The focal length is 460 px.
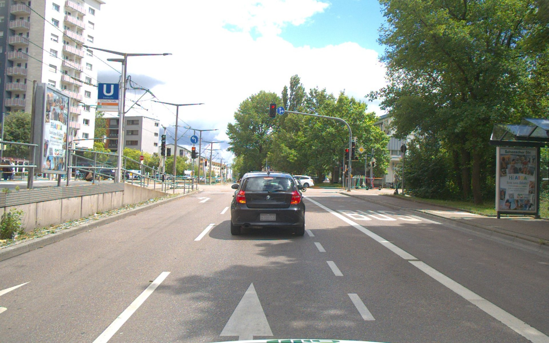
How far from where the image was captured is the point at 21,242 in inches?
327

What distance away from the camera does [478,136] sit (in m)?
21.4

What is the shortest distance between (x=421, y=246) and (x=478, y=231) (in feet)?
11.6

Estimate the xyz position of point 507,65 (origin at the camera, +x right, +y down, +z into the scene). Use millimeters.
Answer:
(9184, -3960, 18592)

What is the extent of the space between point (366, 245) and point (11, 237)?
6.76m

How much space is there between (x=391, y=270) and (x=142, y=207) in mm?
11236

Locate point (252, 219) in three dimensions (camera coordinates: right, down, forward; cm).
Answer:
(-57, 104, 996)

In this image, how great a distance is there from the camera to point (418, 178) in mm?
27888

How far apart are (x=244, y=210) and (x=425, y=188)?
18054mm

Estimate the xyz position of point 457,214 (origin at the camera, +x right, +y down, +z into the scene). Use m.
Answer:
(5.93, 1.45, 15.36)

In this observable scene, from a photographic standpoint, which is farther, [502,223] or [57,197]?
[502,223]

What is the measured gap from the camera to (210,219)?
13.8 m

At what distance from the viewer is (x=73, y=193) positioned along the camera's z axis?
1145 cm

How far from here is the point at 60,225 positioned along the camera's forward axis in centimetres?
1055

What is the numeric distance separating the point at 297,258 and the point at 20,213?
533 centimetres

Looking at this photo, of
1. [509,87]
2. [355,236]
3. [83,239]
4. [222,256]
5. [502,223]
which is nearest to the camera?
[222,256]

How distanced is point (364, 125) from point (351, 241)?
173 feet

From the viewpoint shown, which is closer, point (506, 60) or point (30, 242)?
point (30, 242)

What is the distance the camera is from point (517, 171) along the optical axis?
587 inches

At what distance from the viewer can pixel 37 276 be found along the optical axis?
6.37m

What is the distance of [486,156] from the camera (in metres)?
20.4

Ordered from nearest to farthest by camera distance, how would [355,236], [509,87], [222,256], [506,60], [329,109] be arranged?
1. [222,256]
2. [355,236]
3. [506,60]
4. [509,87]
5. [329,109]

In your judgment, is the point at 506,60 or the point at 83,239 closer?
the point at 83,239
